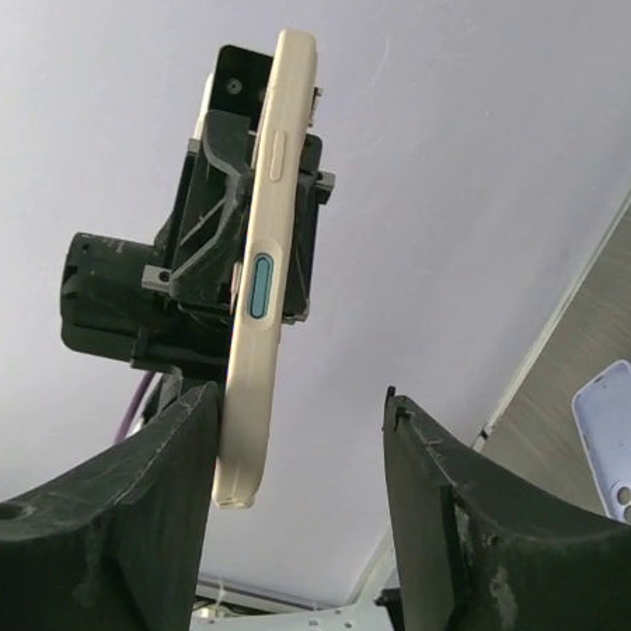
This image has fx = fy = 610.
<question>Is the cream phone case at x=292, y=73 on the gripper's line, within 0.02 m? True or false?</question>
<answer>False.</answer>
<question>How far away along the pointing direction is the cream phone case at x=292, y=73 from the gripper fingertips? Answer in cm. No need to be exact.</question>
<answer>The cream phone case at x=292, y=73: 10 cm.</answer>
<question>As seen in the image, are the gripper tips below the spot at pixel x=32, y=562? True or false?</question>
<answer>False.</answer>
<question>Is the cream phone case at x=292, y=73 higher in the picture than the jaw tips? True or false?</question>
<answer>True.</answer>
